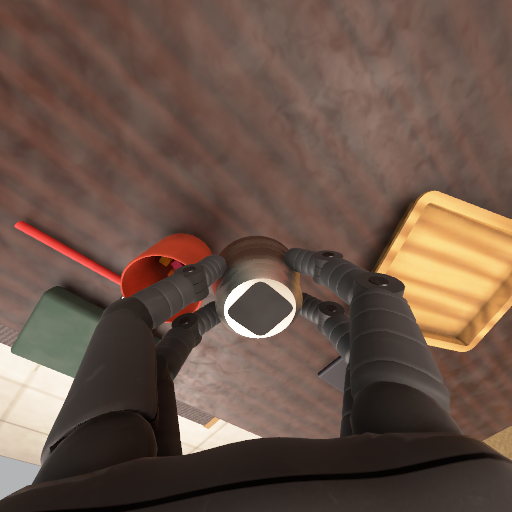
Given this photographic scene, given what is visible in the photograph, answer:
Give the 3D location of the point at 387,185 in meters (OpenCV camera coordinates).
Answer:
(0.194, -0.104, 0.278)

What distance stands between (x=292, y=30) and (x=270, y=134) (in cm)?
10.2

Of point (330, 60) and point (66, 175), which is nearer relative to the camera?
point (330, 60)

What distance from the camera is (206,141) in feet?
0.796

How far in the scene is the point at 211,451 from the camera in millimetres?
32

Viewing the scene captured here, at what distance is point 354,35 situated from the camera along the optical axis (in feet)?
0.706

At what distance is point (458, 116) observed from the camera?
25.2 cm

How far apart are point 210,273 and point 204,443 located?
8.213ft

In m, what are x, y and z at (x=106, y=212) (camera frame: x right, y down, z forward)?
(-0.211, -0.061, 0.265)

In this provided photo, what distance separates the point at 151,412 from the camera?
0.043m

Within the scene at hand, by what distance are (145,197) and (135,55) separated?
0.499 ft

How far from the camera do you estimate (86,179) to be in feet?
0.817

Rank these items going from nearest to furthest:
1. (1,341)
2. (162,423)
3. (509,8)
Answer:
(162,423) < (509,8) < (1,341)

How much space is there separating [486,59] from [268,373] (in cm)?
58.3

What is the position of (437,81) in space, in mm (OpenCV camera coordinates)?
(228, -219, 236)

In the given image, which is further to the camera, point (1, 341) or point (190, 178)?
point (1, 341)

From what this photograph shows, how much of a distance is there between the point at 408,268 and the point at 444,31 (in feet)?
1.007

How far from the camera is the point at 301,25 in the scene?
209 millimetres

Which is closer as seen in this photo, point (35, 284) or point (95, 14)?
point (95, 14)

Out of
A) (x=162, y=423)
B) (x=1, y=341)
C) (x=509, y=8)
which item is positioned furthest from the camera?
(x=1, y=341)

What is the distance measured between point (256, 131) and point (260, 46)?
0.082m

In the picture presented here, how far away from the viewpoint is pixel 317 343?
0.382 metres

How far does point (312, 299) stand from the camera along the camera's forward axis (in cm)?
13.1
